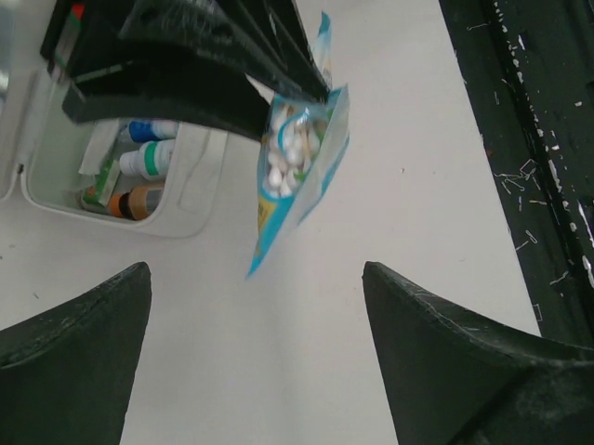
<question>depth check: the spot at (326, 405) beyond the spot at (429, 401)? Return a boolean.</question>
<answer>true</answer>
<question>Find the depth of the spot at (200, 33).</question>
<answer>16 centimeters</answer>
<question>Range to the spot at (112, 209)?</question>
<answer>45 centimeters</answer>
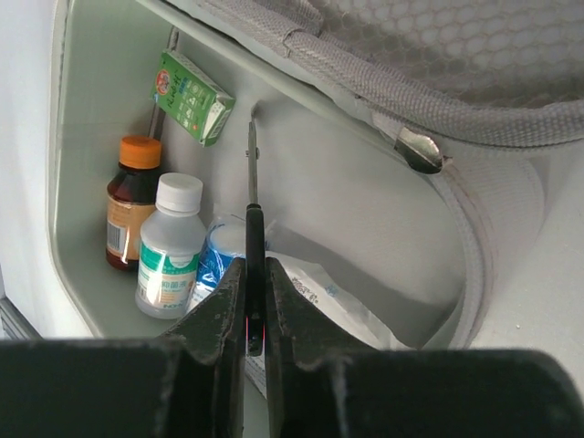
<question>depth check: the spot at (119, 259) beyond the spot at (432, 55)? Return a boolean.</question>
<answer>true</answer>
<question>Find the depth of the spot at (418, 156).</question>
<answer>9 centimeters</answer>
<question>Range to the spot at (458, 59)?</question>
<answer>8 centimeters</answer>
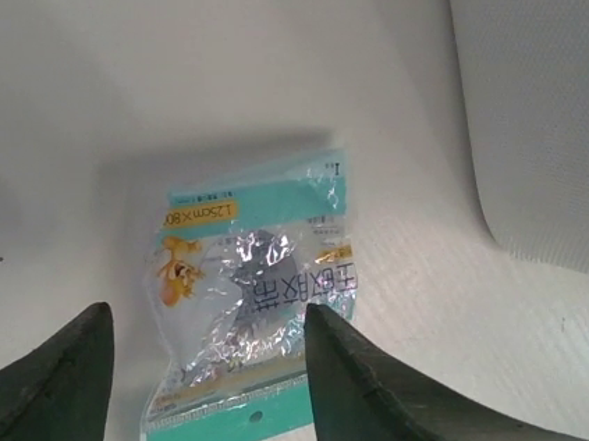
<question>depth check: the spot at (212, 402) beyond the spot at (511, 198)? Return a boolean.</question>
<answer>false</answer>
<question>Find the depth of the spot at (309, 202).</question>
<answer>18 centimeters</answer>
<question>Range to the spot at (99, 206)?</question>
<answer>16 centimeters</answer>
